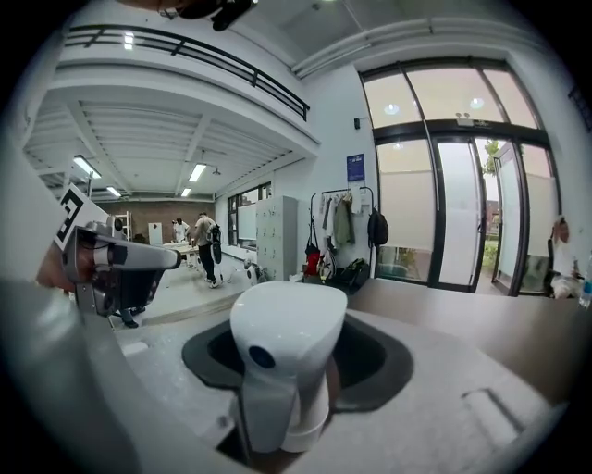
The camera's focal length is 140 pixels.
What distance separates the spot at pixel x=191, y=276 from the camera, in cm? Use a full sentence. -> From the viewpoint of this photo, the spot at pixel x=191, y=276 is 308.7 centimetres away.
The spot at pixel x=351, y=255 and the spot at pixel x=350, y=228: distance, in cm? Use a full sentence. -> The spot at pixel x=350, y=228 lies at a distance from the spot at pixel x=351, y=255 of about 46.4 centimetres.
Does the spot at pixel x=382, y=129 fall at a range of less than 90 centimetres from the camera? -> no
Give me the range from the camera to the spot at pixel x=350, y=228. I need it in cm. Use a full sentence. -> The distance from the camera to the spot at pixel x=350, y=228 is 202.2 centimetres.
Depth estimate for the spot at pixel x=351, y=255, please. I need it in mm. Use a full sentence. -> Along the camera's viewing axis, the spot at pixel x=351, y=255 is 2167 millimetres out.
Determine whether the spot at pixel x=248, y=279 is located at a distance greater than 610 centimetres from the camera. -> no
